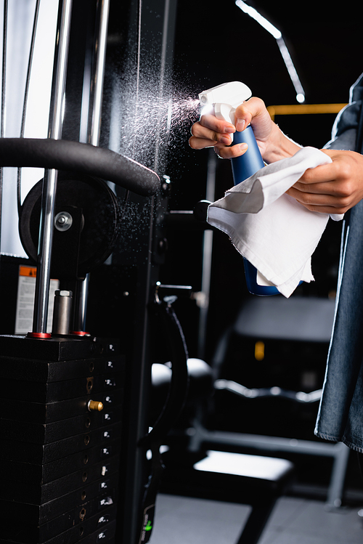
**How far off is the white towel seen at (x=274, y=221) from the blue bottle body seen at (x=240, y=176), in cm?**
I'd say 9.0 centimeters.

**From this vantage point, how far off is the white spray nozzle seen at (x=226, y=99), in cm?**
Around 100.1 centimeters.

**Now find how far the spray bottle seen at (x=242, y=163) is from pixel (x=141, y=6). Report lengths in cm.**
They're about 39.2 centimeters apart.

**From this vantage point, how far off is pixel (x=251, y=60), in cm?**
I'd estimate 124.4 centimeters.

